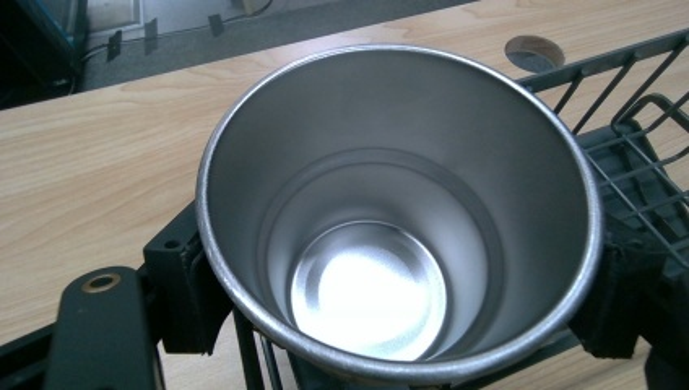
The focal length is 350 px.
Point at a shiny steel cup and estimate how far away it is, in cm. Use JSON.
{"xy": [398, 203], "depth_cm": 10.5}
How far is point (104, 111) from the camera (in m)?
0.280
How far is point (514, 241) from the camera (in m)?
0.082
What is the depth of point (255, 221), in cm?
8.5
